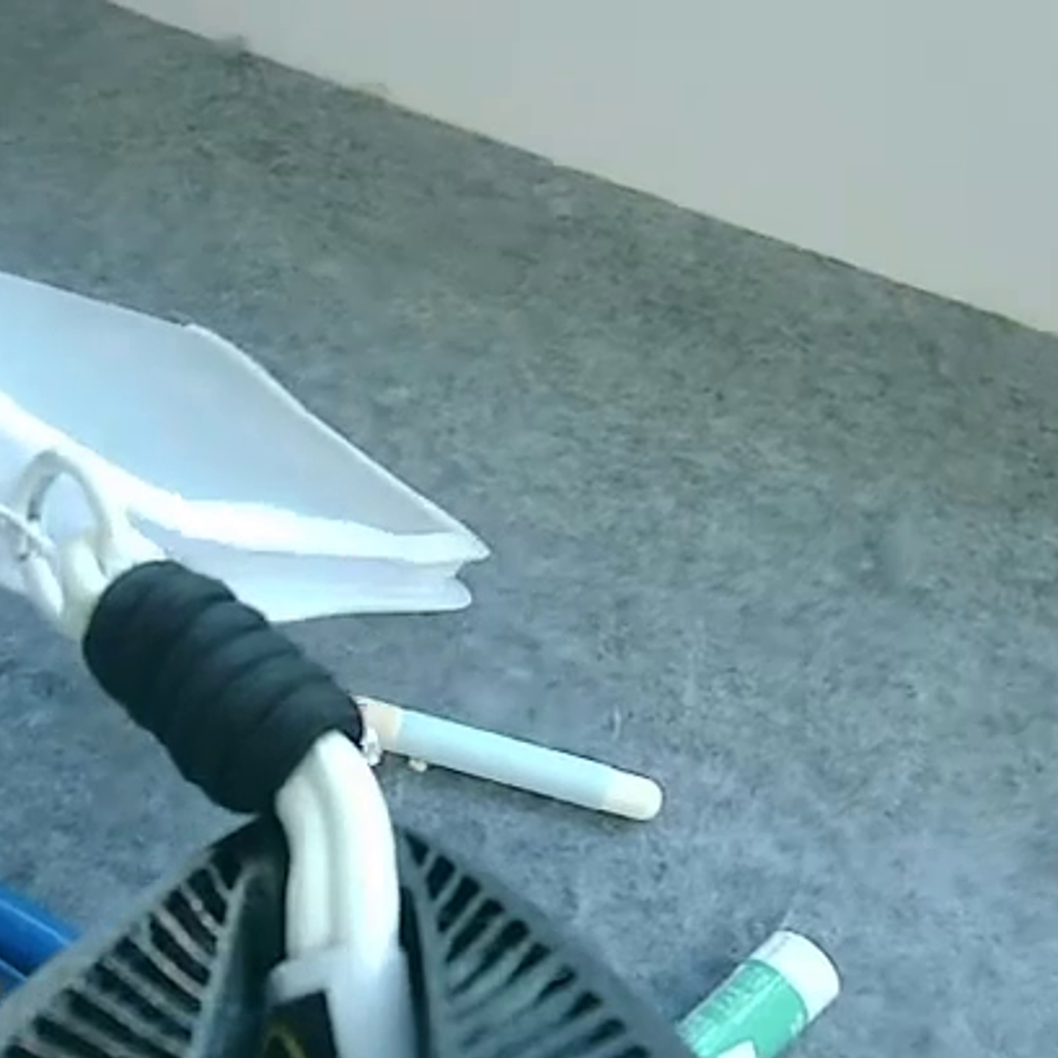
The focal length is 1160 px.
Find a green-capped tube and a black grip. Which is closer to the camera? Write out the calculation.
Green-capped tube: pixel (759, 1012), depth ≈ 26.6 cm
Black grip: pixel (221, 684), depth ≈ 12.2 cm
Depths: 12.2 < 26.6
Closer: black grip
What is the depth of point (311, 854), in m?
0.114
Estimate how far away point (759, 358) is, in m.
0.439
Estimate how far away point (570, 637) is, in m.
0.346
